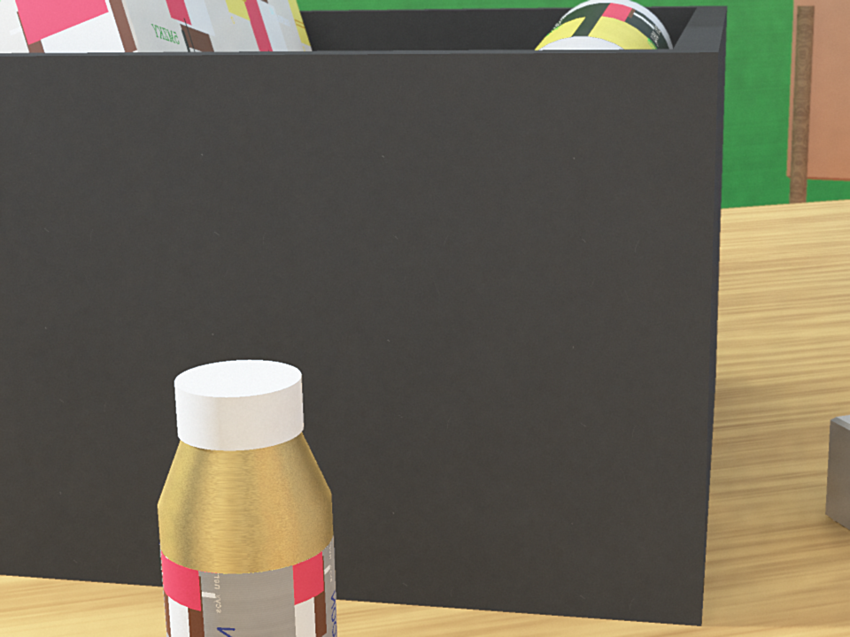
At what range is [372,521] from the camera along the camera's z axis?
0.453 m

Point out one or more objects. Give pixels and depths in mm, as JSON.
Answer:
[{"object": "bottle", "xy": [245, 510], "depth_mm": 338}]

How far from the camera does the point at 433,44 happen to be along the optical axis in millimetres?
660

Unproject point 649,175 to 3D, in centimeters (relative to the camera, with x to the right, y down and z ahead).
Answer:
(6.3, -4.0, 40.8)

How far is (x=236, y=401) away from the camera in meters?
0.335

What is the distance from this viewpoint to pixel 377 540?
454 mm

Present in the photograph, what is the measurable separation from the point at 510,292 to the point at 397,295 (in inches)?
1.32

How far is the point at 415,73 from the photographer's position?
415 mm

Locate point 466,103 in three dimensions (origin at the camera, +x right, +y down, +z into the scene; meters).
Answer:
(0.012, -0.061, 0.414)

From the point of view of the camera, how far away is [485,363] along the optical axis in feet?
1.418

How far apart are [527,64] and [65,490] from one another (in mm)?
203

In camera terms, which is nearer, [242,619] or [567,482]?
[242,619]

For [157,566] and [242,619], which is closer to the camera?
[242,619]

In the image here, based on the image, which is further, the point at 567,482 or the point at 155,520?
the point at 155,520

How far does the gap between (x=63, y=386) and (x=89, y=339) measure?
1.9 cm

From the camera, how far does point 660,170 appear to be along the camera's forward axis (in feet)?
1.337

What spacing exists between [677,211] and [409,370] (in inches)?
3.64

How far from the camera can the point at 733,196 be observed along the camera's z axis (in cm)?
392.3
